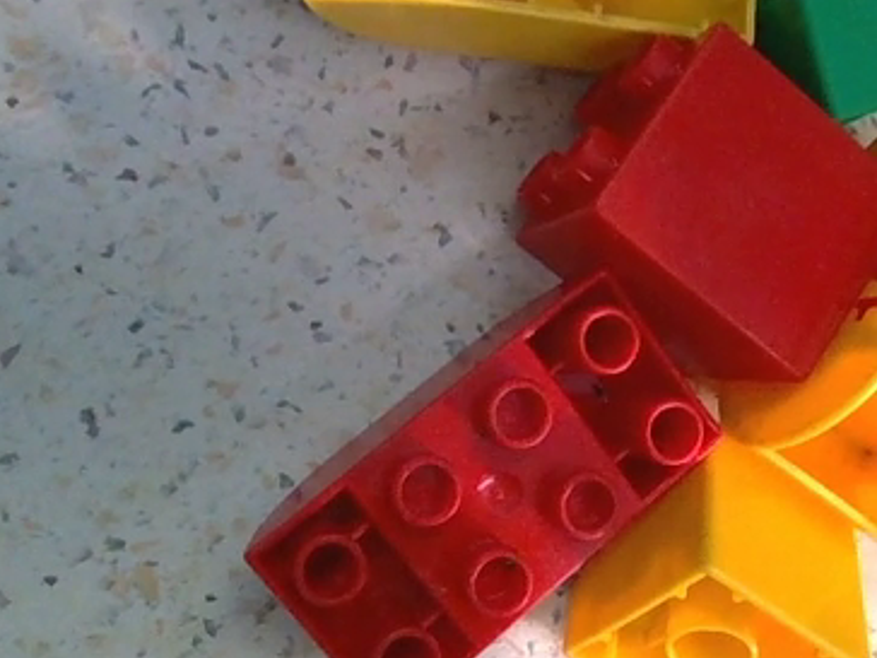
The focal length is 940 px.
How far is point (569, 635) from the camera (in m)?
0.143
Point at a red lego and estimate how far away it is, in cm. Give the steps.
Location: (478, 495)
Edges: (312, 635), (654, 342)
Size in the image = √((654 - 312)² + (635 - 342)²) = 450 px
True size ≈ 6.2 cm
Distance = focal length × true size / size in the image = 940 × 6.2 / 450 = 13.0 cm
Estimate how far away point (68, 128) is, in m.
0.132
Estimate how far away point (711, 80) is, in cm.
12.1
